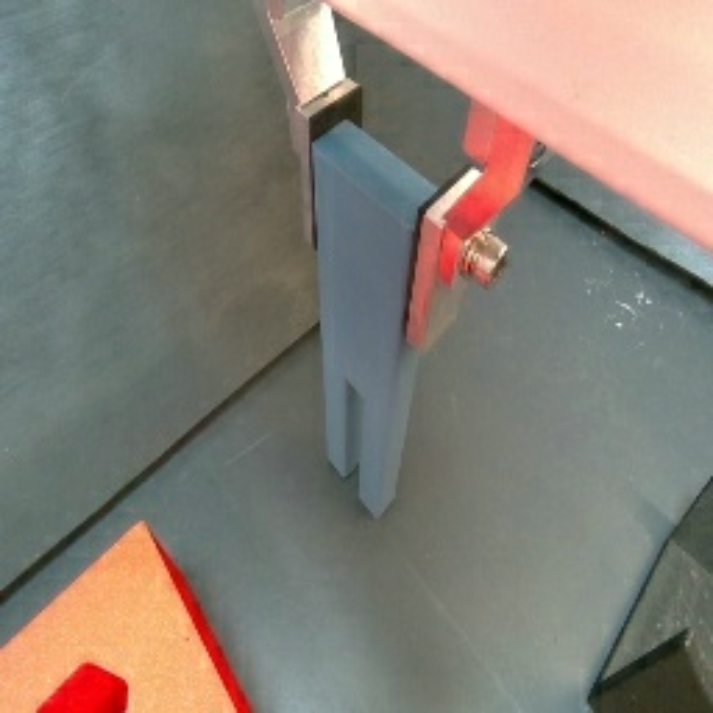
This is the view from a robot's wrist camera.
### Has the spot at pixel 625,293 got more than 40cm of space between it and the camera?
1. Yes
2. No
2. No

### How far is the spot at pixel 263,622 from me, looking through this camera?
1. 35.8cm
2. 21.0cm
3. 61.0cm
2. 21.0cm

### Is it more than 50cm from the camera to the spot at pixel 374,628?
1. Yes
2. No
2. No

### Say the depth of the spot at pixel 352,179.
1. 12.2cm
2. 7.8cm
1. 12.2cm

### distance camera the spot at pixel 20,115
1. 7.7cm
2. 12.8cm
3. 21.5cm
3. 21.5cm

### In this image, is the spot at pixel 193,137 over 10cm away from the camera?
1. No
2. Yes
2. Yes

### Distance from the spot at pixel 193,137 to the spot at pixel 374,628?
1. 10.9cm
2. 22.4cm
2. 22.4cm

